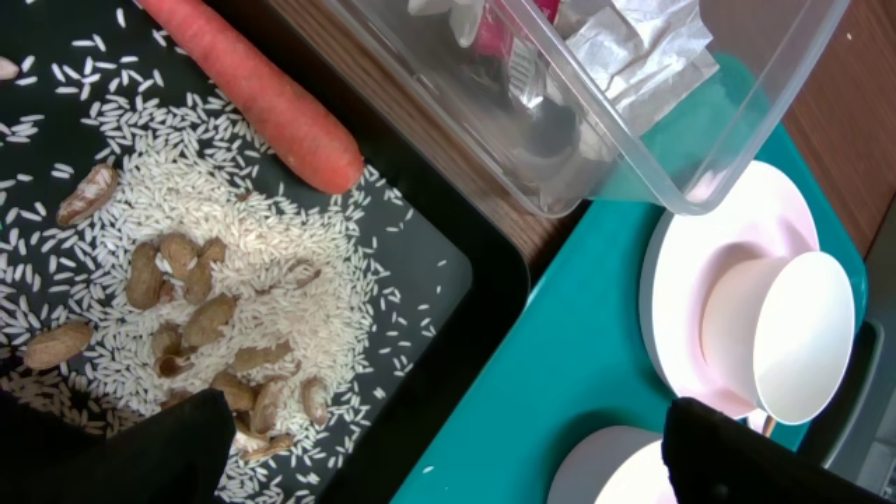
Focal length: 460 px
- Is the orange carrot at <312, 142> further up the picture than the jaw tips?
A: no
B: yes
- B
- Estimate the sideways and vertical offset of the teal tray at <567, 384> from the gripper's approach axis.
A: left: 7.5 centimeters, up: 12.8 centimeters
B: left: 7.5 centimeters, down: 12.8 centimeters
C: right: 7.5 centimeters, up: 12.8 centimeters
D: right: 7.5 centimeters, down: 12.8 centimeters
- D
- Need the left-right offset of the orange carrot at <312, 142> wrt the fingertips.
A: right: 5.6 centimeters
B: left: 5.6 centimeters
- B
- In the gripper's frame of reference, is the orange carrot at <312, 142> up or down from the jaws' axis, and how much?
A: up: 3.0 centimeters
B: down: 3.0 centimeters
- A
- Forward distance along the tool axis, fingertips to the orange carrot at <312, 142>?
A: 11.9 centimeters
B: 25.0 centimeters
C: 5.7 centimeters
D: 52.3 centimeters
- A
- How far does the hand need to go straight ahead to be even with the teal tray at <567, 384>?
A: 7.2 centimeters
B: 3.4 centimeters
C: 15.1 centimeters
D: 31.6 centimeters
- C
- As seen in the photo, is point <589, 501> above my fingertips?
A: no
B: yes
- A
